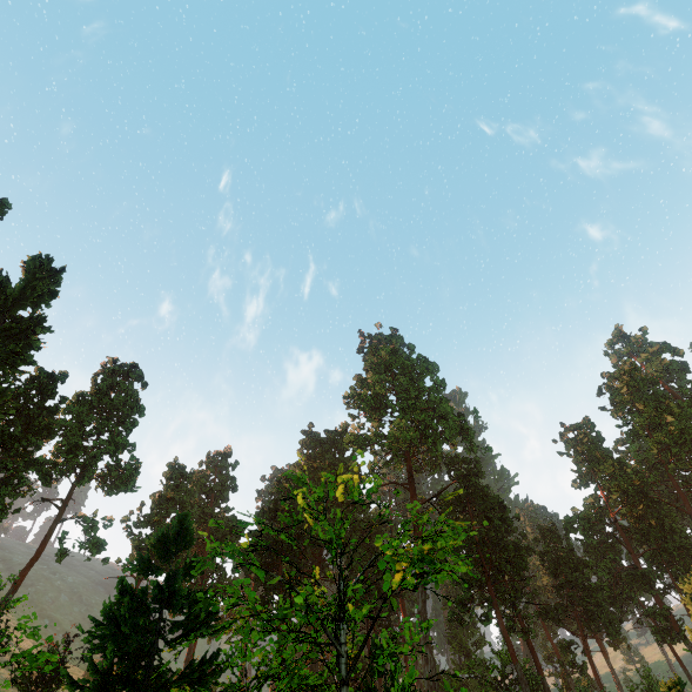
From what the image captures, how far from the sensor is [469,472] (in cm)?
5103

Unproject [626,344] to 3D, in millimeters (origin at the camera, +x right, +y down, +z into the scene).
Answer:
(52979, -74, 71097)

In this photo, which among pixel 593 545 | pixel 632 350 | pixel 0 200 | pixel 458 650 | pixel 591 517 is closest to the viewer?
pixel 0 200

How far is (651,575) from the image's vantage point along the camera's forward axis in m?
42.6

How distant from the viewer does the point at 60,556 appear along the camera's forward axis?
32.9 meters

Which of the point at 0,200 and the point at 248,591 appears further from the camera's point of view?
the point at 0,200

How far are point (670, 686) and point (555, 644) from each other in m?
52.8

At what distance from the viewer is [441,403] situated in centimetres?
5152

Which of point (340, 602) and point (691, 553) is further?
point (691, 553)

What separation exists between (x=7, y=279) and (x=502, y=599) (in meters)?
61.3

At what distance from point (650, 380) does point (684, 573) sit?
27349mm

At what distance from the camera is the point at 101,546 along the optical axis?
3368 centimetres

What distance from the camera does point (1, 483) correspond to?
28323 millimetres

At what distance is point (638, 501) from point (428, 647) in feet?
108

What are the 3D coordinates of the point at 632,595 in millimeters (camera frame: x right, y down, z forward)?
(34055, 29655, 44382)

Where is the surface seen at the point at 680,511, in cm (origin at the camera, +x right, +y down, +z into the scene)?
(4495, 2233, 5033)

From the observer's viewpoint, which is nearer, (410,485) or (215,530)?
(215,530)

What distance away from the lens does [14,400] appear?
3288 centimetres

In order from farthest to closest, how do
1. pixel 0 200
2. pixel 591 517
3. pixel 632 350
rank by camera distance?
pixel 632 350 > pixel 591 517 > pixel 0 200

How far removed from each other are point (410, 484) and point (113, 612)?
3901 cm

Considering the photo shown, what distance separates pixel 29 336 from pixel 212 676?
94.6 ft

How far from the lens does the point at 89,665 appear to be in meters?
16.1

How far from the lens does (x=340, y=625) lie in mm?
14012
